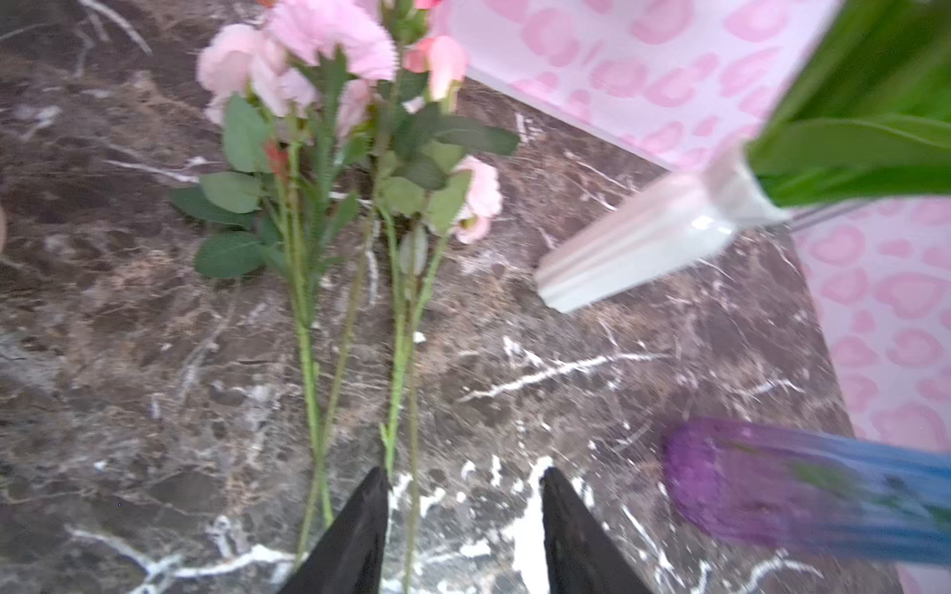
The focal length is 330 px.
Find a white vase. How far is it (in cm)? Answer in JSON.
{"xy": [675, 223], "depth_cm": 21.0}
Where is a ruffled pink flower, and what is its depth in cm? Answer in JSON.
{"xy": [315, 25], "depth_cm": 18.7}
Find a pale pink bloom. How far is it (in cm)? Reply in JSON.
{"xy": [437, 54], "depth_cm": 27.5}
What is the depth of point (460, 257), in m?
0.308
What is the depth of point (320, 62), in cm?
20.1
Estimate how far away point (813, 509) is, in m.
0.248
